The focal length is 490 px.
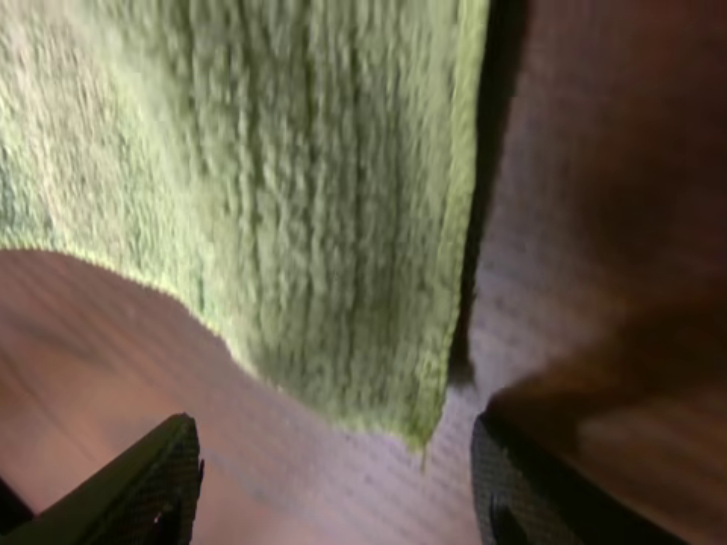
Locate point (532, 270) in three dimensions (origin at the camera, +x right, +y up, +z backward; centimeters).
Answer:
(2.7, 0.0, -8.0)

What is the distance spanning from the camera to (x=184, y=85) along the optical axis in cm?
7.3

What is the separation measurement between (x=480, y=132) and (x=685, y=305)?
1.49 inches

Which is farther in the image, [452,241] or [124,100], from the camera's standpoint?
[124,100]

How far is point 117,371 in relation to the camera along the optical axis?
0.166 m

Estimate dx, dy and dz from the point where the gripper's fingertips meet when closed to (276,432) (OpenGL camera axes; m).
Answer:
(-0.017, -0.009, -0.037)

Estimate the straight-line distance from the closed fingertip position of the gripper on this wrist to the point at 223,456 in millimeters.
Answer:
71

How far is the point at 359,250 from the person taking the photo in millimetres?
83

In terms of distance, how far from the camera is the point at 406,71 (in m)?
0.072

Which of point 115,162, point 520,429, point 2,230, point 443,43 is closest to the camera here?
point 443,43

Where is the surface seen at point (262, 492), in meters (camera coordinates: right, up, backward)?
(-0.031, -0.067, -0.147)

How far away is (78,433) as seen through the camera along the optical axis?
0.684 feet

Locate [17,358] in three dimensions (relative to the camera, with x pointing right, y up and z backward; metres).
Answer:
(-0.158, -0.039, -0.213)

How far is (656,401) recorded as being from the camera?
0.258 feet

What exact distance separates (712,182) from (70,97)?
0.441ft

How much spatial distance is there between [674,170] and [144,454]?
85mm

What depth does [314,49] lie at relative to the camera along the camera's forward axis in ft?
0.232

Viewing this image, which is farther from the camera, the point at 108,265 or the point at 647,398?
the point at 108,265

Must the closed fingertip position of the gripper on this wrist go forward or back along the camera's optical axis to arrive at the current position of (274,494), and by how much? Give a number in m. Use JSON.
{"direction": "forward", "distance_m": 0.049}

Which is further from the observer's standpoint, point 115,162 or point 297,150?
point 115,162

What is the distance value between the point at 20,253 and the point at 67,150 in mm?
69

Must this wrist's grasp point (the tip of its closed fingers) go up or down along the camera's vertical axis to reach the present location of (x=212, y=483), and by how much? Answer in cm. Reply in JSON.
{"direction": "down", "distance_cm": 3.6}

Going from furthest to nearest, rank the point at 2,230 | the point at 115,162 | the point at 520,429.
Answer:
1. the point at 2,230
2. the point at 115,162
3. the point at 520,429

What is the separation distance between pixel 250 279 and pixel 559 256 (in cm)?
5.1

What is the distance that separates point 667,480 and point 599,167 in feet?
0.173

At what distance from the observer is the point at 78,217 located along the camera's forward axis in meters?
0.135

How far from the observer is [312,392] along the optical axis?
9.5 cm
